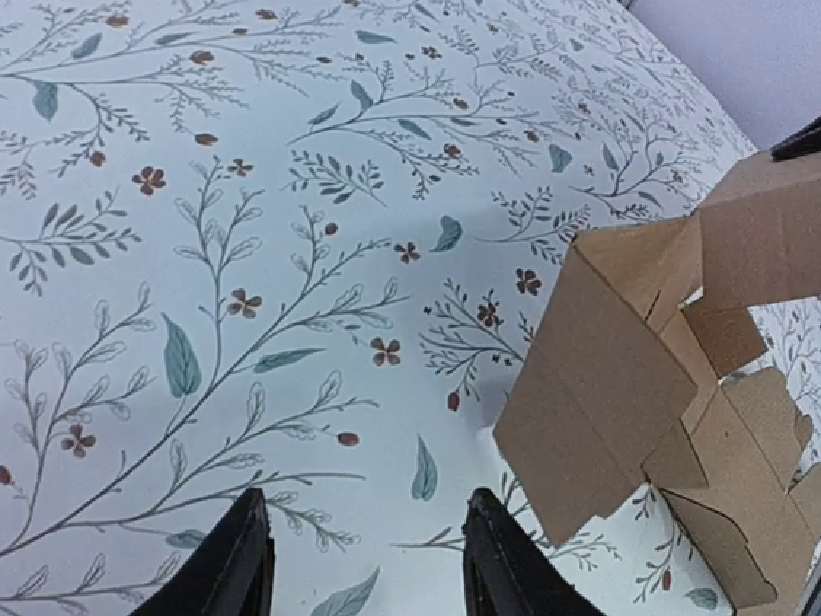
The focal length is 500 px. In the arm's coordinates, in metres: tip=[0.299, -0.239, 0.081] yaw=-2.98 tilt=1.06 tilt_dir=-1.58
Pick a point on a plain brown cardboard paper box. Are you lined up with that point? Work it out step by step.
Plain brown cardboard paper box: at (619, 404)
Where the gripper would land if lowered vertically: (302, 531)
Error right in the picture: about 0.074 m
Error up in the picture: about 0.027 m
Picture right, in the arm's axes = (cos(yaw), sin(yaw)) = (cos(-2.98), sin(-2.98)) = (-0.987, -0.161)
Picture up, in the arm's axes = (-sin(yaw), cos(yaw)) = (0.161, -0.987)
Move = error right * picture right + error up * picture up = 0.074 * (-0.987, -0.161) + 0.027 * (0.161, -0.987) = (-0.069, -0.039) m
New position = tip + move = (0.299, -0.239) + (-0.069, -0.039) = (0.230, -0.278) m
Distance to move = sqrt((-0.069)^2 + (-0.039)^2) = 0.079 m
Lined up (within 0.02 m)? 0.079 >= 0.02, so no
